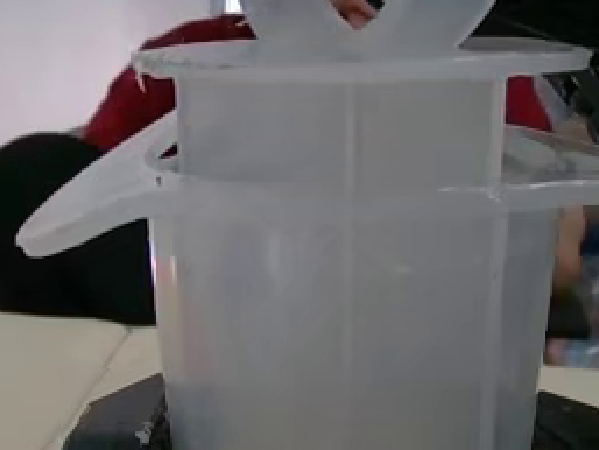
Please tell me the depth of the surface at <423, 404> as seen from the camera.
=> Close to 7.7 centimetres.
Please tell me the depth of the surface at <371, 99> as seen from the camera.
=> Close to 7.5 centimetres.
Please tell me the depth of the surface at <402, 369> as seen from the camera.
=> Close to 7.6 centimetres.
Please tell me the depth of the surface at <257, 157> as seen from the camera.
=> Close to 7.7 centimetres.
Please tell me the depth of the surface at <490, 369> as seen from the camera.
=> Close to 7.8 centimetres.
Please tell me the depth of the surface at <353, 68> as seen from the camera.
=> Close to 7.4 centimetres.
